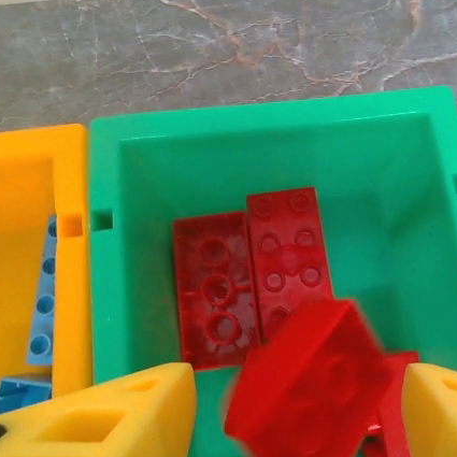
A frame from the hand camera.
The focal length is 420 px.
If the wrist camera rolled 180 degrees about its lens axis, on which side of the blue lego at <38, 355> would the red lego at <217, 316> appear, right or left?
Left
If this image were rotated a full 360 degrees, on which side of the blue lego at <38, 355> would the red lego at <217, 316> be, left or right?
Right
